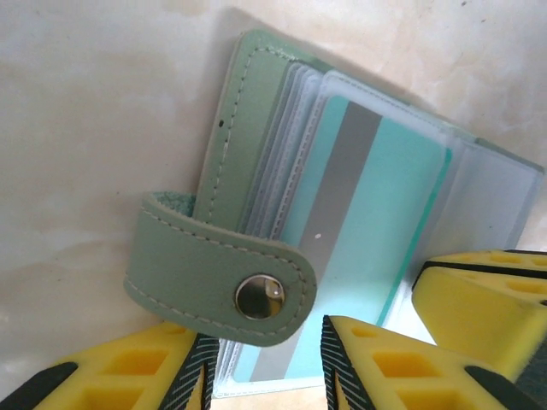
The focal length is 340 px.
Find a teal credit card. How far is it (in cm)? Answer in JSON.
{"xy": [373, 177], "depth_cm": 10.2}
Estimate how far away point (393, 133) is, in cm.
10.3
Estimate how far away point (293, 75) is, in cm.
8.6
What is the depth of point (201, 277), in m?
0.064
